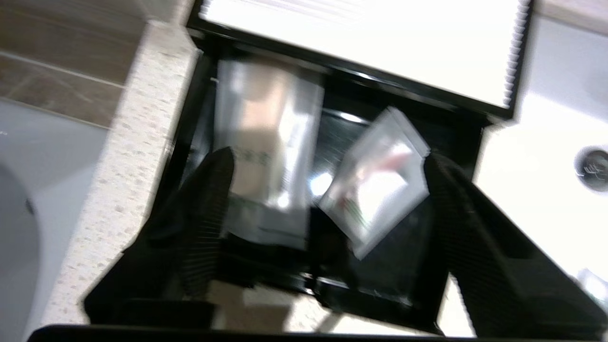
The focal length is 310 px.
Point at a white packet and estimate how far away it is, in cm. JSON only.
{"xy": [376, 191], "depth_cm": 22.0}
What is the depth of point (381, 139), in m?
0.223
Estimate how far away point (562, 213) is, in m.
0.255
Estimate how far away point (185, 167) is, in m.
0.222
